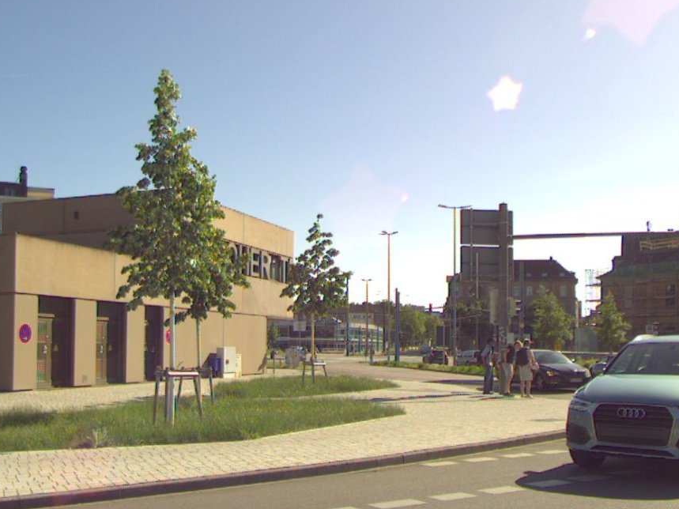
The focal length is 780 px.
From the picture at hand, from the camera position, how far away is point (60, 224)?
3294 cm

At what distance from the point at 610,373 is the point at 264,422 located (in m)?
5.76

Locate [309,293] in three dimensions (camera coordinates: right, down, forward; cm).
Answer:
(-104, 127, 2617)

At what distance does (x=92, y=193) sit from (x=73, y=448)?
2397 cm

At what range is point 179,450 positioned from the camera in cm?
998

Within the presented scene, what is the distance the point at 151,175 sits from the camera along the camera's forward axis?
13.3 m

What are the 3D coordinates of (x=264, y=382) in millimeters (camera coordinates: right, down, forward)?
(-2377, 3887, 24203)

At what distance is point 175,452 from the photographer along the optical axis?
9691 millimetres

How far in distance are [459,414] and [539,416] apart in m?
1.49

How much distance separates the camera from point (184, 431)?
1180cm

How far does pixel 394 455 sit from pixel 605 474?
2582 mm

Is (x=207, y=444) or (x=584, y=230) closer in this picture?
(x=207, y=444)

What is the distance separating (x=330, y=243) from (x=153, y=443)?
668 inches

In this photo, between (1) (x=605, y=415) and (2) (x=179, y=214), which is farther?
(2) (x=179, y=214)

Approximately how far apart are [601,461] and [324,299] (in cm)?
1734

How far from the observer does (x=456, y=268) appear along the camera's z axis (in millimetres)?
27037

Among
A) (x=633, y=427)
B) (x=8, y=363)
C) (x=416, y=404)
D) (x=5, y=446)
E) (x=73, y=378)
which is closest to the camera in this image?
(x=633, y=427)

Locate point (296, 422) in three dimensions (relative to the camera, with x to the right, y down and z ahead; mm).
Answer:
(-775, 2906, 13867)

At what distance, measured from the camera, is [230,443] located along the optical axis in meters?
10.7

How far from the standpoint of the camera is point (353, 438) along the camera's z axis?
11.3 meters

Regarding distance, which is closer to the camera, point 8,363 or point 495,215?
point 8,363

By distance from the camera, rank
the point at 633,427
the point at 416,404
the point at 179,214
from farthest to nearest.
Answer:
the point at 416,404 > the point at 179,214 > the point at 633,427

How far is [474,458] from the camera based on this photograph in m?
9.90
